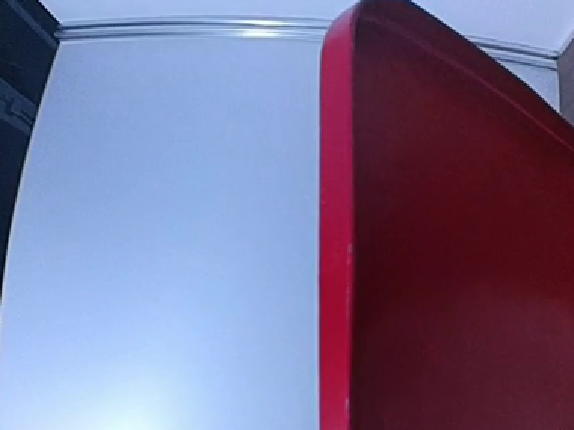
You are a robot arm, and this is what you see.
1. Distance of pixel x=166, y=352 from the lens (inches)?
30.4 in
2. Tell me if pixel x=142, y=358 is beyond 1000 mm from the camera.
no
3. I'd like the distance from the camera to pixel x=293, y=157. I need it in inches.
32.4 in
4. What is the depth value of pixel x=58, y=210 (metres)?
0.847 m
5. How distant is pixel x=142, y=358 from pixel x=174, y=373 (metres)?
0.058 m
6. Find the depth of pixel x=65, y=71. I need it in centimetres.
91.6 cm
